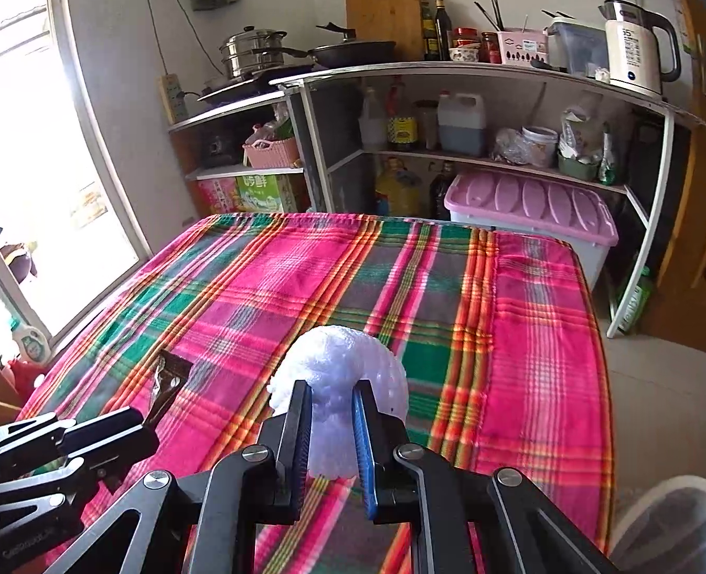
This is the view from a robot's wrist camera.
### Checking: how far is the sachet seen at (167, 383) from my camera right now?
15.2 cm

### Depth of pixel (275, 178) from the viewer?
112.7 cm

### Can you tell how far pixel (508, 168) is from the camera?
99.5 cm

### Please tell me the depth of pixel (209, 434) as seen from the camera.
20.6 cm

